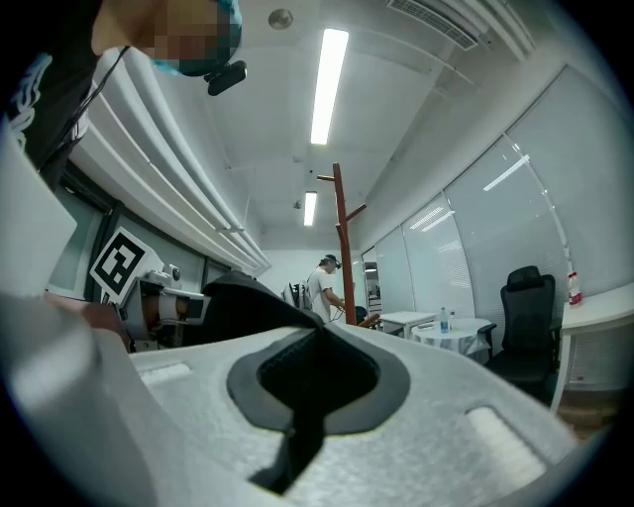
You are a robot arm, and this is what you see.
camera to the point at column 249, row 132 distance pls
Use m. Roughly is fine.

About 1.76 m.

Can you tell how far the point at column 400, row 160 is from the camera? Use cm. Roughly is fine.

The depth is 256 cm.

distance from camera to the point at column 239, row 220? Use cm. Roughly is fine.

Estimated at 293 cm.

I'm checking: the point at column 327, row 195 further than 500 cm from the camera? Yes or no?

no

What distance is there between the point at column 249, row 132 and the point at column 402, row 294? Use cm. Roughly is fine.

I get 383 cm.

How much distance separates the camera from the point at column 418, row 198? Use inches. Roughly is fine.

It's roughly 88 in from the lens.

